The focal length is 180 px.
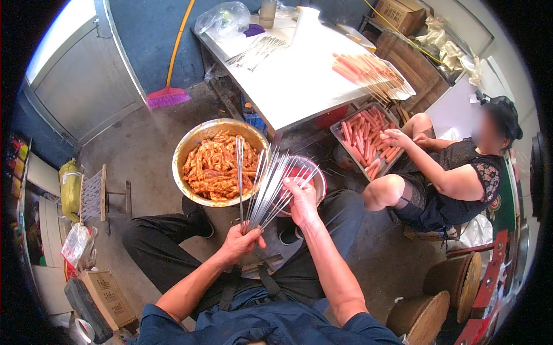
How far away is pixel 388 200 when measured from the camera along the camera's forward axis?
513 mm

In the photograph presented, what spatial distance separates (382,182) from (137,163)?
1.20m

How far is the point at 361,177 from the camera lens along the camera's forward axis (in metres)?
0.97

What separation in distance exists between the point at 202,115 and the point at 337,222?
0.95 metres

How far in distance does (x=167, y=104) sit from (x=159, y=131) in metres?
0.19

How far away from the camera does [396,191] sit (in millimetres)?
486

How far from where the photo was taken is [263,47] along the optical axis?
546mm

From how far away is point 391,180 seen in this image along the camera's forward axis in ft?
1.63

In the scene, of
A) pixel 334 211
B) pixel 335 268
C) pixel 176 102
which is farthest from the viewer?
pixel 176 102

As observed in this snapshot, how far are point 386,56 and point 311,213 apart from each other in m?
1.50

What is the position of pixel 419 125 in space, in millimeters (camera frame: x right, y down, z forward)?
(804, -290, 712)

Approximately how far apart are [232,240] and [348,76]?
667mm

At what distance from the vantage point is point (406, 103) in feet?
3.38

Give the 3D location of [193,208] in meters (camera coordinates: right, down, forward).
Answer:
(-0.384, 0.149, 0.760)

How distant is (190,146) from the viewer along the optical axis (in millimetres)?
550

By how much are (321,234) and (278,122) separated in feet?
0.97

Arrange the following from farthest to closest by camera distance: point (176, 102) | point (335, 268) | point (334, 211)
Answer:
1. point (176, 102)
2. point (334, 211)
3. point (335, 268)

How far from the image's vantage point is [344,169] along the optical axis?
96.5cm

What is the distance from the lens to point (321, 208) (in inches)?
18.64

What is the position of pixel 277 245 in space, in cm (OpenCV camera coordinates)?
(1.1, 32.8, 79.8)

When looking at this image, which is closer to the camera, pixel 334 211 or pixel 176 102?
pixel 334 211

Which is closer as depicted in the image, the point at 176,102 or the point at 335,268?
the point at 335,268
